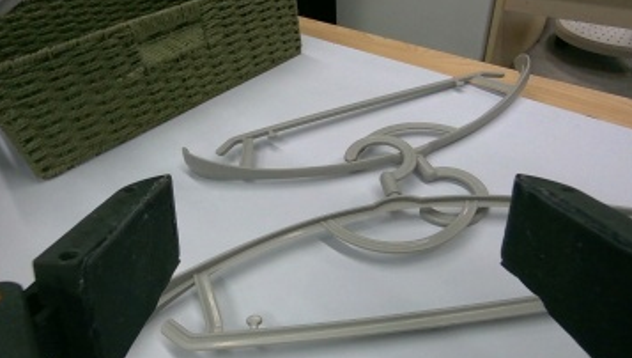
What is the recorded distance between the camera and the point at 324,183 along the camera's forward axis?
1.164 feet

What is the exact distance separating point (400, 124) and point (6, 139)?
48.1 centimetres

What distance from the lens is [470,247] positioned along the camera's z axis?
289 millimetres

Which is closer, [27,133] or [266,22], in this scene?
[27,133]

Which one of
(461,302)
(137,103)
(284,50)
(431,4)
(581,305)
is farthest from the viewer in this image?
(431,4)

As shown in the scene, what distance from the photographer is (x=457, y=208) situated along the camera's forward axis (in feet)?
1.045

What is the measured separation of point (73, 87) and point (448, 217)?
37.6 cm

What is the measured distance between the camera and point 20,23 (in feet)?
1.701

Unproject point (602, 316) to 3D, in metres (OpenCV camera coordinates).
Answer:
(0.053, 0.025, 0.072)

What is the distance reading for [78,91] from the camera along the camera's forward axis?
0.379 meters

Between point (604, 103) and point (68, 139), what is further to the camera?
point (604, 103)

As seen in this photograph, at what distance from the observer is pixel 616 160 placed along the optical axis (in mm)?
341

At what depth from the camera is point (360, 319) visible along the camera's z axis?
0.813ft

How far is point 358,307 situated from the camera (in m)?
0.261

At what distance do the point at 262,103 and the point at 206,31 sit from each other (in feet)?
0.356

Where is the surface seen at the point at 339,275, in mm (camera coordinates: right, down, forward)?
(16, 70, 281)

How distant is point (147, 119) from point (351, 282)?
0.313 meters

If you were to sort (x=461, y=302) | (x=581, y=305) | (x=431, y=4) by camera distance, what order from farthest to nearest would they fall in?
(x=431, y=4) → (x=461, y=302) → (x=581, y=305)

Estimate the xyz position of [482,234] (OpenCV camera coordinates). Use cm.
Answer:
(12.6, 4.2, 29.6)

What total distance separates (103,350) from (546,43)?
216.6 cm

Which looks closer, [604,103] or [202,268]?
[202,268]

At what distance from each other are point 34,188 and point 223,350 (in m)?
0.289

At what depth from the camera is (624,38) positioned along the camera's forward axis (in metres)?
1.555
